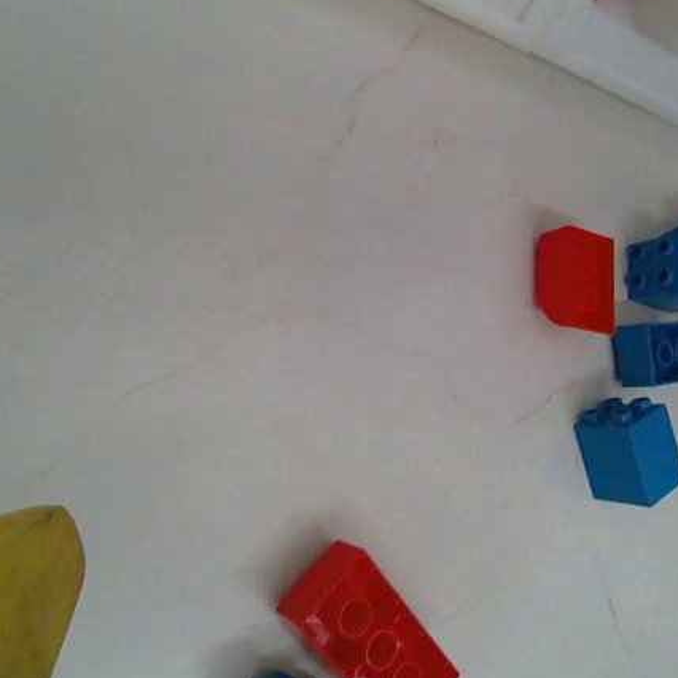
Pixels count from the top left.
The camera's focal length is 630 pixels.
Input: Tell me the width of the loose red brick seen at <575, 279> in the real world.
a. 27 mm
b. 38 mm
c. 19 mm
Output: b
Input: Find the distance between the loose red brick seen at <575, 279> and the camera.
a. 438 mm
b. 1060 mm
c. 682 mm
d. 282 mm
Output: d
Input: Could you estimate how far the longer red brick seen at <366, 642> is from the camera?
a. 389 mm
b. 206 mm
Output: b
